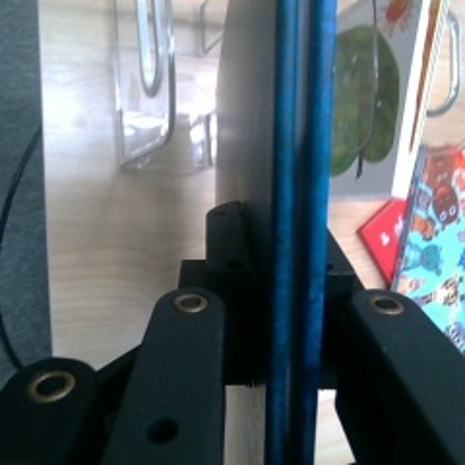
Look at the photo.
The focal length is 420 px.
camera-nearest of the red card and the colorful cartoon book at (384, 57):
the colorful cartoon book
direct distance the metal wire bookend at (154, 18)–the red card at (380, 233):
12.2 in
